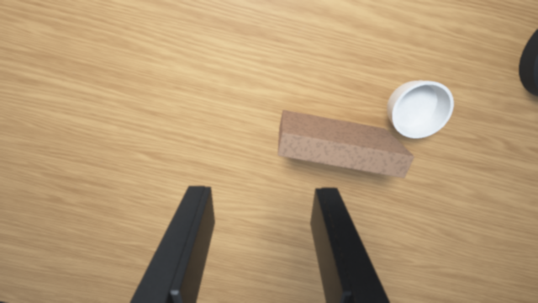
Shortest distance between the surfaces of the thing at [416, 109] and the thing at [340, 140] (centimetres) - 0.7 centimeters
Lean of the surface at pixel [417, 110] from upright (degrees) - 90°
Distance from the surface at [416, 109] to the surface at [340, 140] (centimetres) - 11.1 centimeters
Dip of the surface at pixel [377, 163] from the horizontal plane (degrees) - 0°
